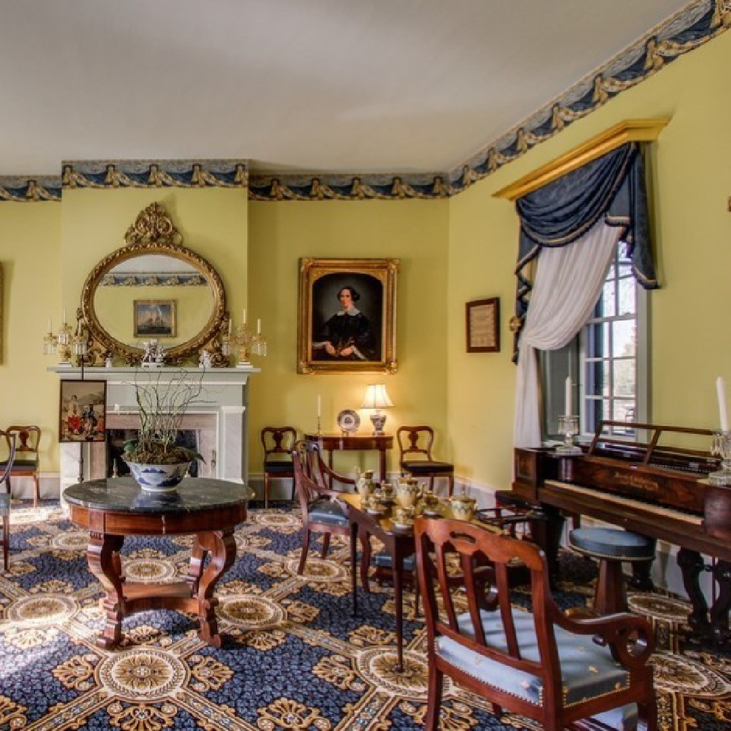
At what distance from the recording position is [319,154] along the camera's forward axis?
21.7 ft

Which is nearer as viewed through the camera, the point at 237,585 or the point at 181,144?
the point at 237,585

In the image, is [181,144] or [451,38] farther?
[181,144]

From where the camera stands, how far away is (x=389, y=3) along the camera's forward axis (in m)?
3.87

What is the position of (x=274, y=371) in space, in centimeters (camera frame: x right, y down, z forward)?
(-106, 8, 716)

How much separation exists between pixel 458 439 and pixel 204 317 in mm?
3173

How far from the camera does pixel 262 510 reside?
6574 millimetres

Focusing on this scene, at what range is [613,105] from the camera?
4594mm

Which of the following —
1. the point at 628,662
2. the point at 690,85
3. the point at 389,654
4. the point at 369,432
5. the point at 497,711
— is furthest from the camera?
the point at 369,432

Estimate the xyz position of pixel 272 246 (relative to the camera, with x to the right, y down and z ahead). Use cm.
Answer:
(-109, -139, 717)

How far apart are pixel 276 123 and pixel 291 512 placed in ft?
12.7

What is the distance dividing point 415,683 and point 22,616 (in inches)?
91.6

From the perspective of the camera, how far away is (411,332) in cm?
724

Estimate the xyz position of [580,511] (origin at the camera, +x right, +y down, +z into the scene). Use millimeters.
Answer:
(1241, 842, 3543)

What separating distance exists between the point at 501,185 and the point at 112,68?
363 cm

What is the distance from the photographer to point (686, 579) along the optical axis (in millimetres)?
3375

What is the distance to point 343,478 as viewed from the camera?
484cm

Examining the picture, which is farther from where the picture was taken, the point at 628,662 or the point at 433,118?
the point at 433,118

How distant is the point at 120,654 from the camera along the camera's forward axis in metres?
3.06

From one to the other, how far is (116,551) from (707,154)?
13.9 feet

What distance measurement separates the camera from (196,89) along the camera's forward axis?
5074mm

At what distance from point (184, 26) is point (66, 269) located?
11.7 feet

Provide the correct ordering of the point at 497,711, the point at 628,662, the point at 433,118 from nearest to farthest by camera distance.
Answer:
the point at 628,662
the point at 497,711
the point at 433,118
